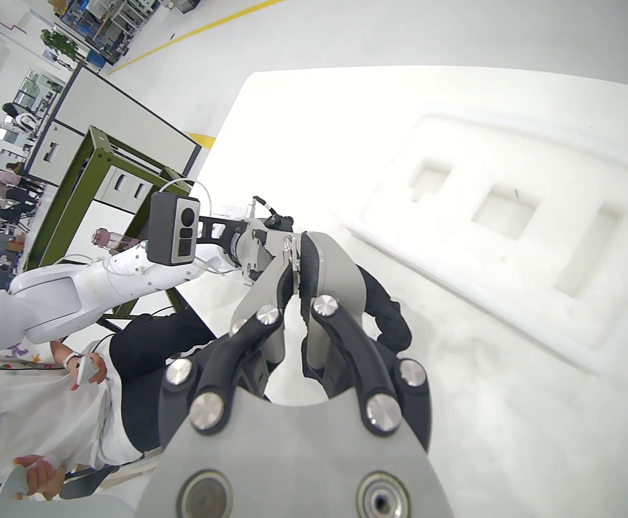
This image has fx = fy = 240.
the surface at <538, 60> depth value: 821 mm
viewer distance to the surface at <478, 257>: 250 mm
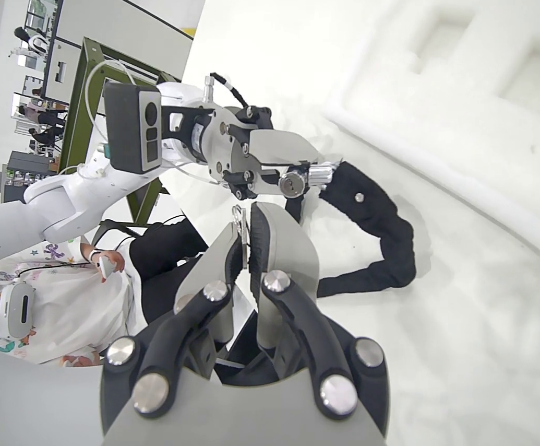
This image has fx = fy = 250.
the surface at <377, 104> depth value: 250 mm
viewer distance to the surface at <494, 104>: 189 mm
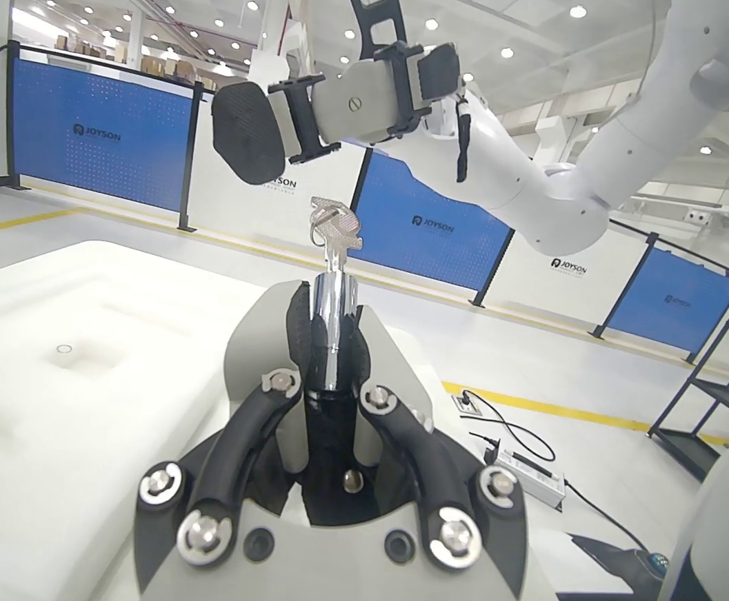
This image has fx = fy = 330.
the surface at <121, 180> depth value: 2698 mm
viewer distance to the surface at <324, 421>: 110 mm
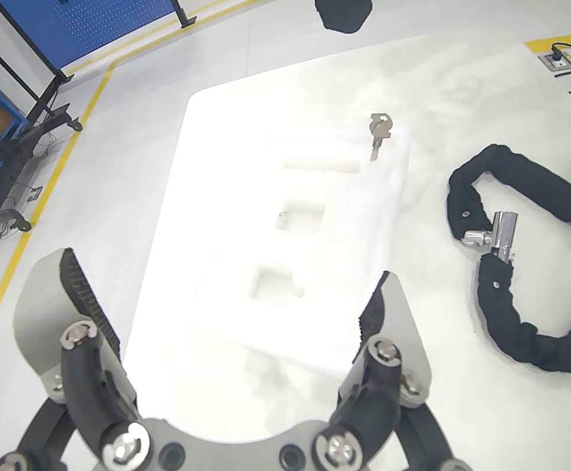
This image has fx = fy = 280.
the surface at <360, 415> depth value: 71 mm
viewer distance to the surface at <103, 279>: 1162 mm
